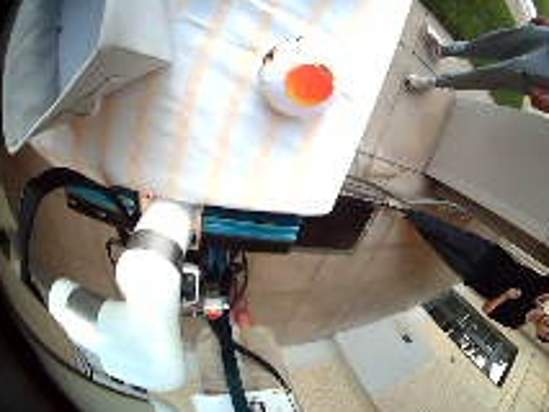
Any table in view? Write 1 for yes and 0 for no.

1

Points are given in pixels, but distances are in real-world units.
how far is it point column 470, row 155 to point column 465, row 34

1.098m

